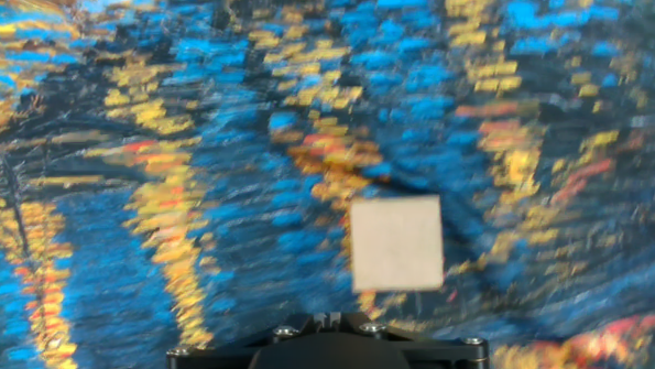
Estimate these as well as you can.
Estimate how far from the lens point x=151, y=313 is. Roughly 39.9 centimeters.
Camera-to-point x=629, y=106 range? Approximately 39.0 centimeters.
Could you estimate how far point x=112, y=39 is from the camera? The camera is 40.4 centimeters from point x=112, y=39.
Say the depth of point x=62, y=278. Roughly 40.2 centimeters from the viewpoint.
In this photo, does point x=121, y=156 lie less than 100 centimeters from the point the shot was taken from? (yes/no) Yes
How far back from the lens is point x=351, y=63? Maybe 39.9 centimeters.
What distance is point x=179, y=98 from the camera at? Maybe 40.0 centimeters.
